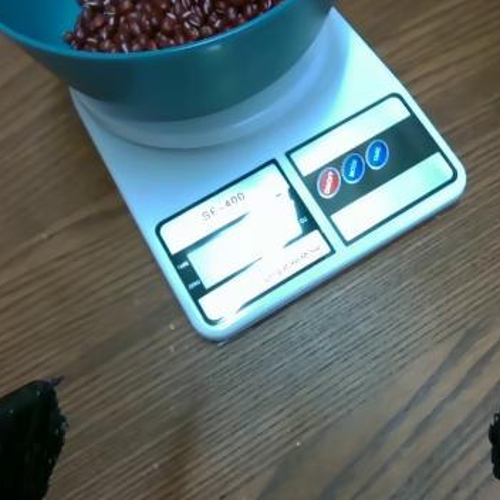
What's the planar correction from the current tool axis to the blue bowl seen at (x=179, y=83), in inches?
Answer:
Left by 1.6 in and up by 2.0 in.
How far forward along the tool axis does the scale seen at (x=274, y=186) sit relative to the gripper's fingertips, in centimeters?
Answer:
14.5 cm.
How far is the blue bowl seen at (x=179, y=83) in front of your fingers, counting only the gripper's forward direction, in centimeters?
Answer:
11.0 cm.
